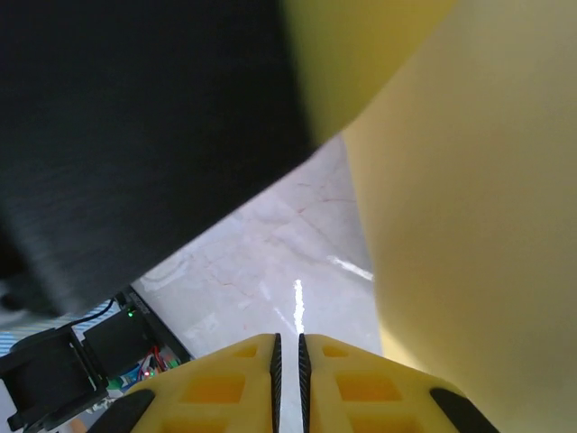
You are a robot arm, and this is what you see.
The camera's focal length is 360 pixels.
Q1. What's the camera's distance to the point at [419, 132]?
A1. Roughly 6.9cm

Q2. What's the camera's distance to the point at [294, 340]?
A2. Roughly 15.3cm

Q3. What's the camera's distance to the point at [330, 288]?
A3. Roughly 11.6cm

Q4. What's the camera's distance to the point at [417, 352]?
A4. Roughly 9.8cm

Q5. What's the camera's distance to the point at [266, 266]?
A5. Roughly 14.3cm

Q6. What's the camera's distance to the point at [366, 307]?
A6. Roughly 10.6cm

